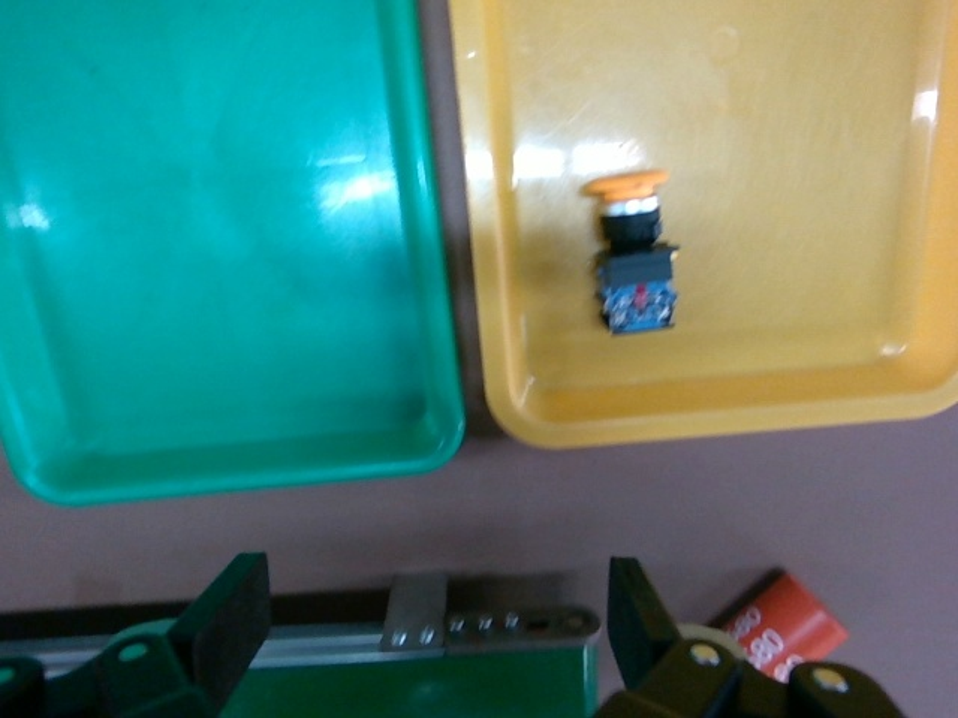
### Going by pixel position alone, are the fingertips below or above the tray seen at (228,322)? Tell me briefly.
The fingertips appear below the tray seen at (228,322) in the image.

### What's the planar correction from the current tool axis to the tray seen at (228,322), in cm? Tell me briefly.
Go 12.9 cm to the left and 6.3 cm up.

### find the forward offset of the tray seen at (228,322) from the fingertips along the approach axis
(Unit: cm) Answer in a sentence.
The axial distance from the jaws to the tray seen at (228,322) is 16.7 cm.

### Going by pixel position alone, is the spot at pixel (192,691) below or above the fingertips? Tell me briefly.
The spot at pixel (192,691) appears below the fingertips in the photo.

